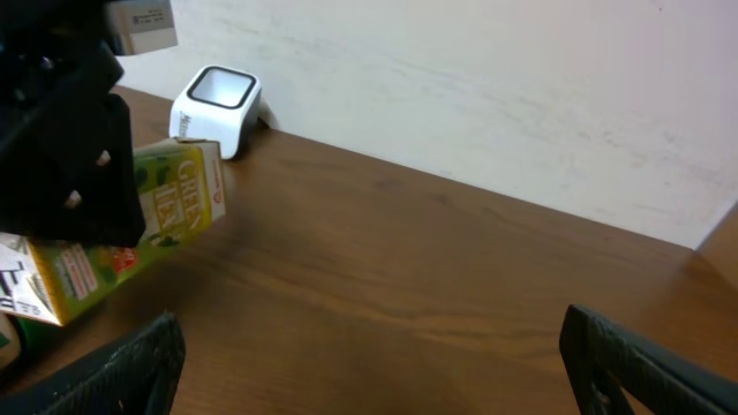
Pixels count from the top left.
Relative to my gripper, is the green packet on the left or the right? Looks like left.
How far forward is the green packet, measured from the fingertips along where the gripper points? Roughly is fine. About 8 centimetres.
